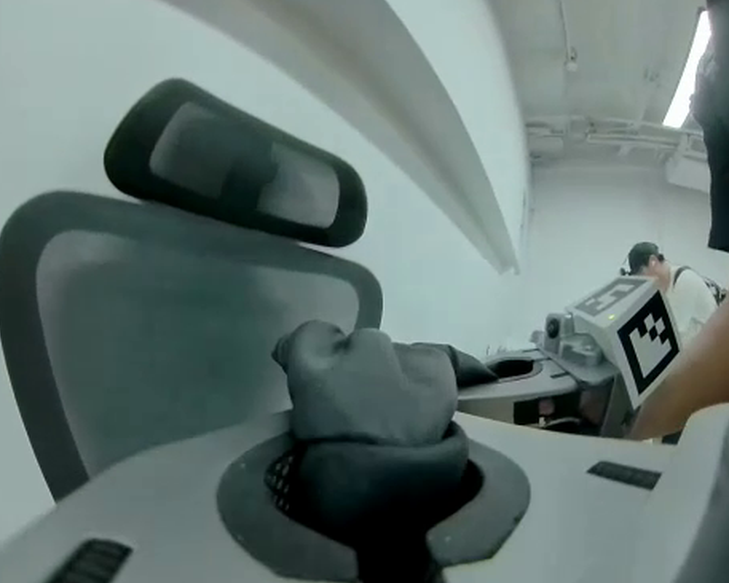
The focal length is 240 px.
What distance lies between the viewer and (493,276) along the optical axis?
1.902 m

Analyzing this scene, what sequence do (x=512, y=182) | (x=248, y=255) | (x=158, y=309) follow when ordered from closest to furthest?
1. (x=158, y=309)
2. (x=248, y=255)
3. (x=512, y=182)

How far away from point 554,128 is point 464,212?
2353mm

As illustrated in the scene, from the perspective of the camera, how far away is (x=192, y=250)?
0.243 m

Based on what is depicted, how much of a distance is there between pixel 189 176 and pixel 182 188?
17 millimetres

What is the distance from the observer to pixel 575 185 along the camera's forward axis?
2.438m

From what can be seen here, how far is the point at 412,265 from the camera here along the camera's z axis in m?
0.788

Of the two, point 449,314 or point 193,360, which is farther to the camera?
point 449,314

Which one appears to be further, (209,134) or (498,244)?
(498,244)

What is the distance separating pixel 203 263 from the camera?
253 mm

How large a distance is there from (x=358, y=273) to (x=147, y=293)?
325mm

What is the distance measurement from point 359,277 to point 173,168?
33.2 cm

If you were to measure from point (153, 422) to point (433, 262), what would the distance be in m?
0.912

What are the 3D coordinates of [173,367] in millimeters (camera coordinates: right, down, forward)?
(-214, 87, 222)

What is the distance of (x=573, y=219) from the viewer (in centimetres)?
246.9

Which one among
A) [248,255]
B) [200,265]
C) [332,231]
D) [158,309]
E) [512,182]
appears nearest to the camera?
[158,309]

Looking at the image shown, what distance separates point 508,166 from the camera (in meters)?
1.189

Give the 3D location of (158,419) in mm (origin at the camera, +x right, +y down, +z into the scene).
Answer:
(-228, 146, 201)

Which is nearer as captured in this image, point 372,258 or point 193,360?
point 193,360

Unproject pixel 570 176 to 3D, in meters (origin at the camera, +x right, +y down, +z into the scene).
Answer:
(2.782, -1.538, 2.468)

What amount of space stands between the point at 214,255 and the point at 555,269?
11.510 feet

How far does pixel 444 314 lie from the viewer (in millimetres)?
1105

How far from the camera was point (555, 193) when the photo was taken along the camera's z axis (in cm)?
259.0
